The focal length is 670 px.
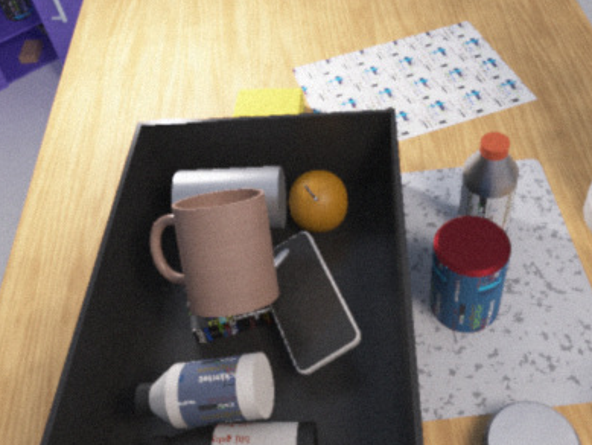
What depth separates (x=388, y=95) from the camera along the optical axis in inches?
37.32

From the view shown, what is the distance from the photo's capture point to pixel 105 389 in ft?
2.167

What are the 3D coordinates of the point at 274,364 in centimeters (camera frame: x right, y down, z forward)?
(-2.1, 14.6, 69.5)

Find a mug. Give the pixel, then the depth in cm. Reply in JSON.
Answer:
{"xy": [221, 252], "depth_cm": 61.3}

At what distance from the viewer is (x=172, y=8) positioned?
1155mm

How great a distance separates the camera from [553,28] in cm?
100.7

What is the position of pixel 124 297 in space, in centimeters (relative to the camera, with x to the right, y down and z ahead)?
(-17.9, 7.8, 71.3)

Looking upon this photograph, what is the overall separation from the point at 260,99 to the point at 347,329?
1.302ft

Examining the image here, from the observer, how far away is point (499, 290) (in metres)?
0.648

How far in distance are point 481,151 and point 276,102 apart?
1.090ft

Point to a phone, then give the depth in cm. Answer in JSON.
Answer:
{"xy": [311, 307], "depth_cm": 67.8}

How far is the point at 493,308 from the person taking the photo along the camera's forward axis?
0.668 meters

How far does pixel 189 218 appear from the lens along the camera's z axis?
61.3cm

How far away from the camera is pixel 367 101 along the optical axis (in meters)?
0.945

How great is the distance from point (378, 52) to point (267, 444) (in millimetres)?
637
